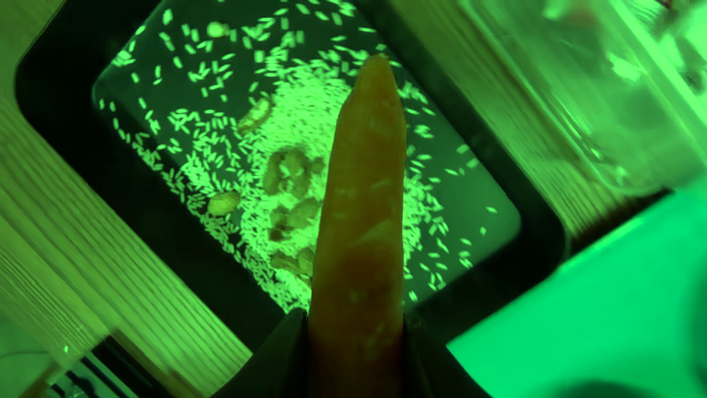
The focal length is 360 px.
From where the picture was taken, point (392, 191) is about 8.8 centimeters away.
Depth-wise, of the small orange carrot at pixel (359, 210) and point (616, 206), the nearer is the small orange carrot at pixel (359, 210).
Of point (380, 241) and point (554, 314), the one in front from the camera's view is point (380, 241).
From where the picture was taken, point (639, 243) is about 21.4 centimeters away.
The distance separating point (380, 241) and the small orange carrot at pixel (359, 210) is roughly 0.9 centimeters.
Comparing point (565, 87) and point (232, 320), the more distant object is point (232, 320).
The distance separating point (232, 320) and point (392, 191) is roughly 21.8 centimeters.
